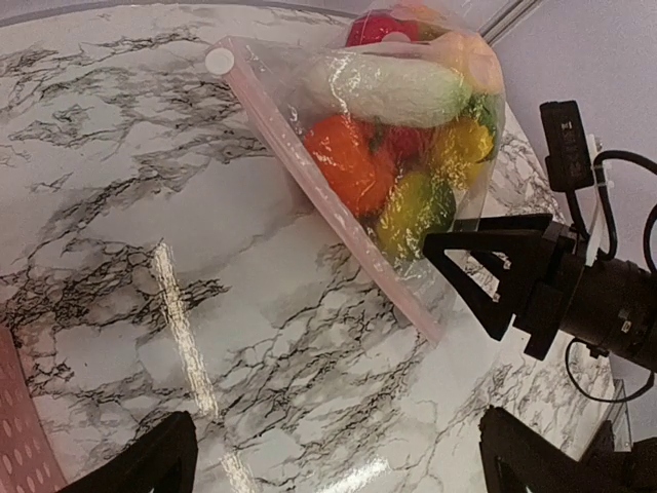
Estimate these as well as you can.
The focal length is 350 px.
Q1. I'm trying to aim at the bag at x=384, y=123 — tell me the sideways and up/down shift. Reply in plain English.
A1. Go 3.5 cm to the right and 7.6 cm up.

Q2. What's the approach distance from the fingertips to the bag? Reply in plain English.
A2. 19.7 cm in the pointing direction.

